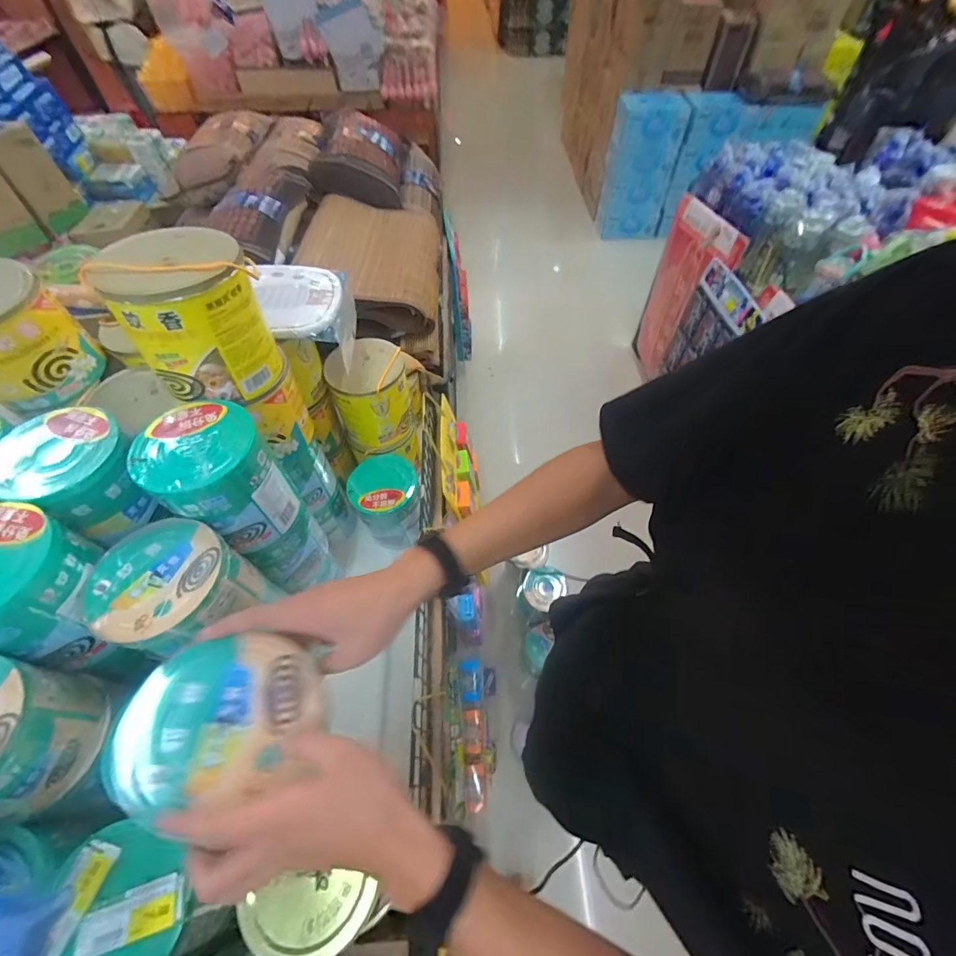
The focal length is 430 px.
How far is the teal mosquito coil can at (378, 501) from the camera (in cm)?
88.2
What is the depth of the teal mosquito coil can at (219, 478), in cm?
54.7
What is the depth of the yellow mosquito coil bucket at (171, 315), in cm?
51.9
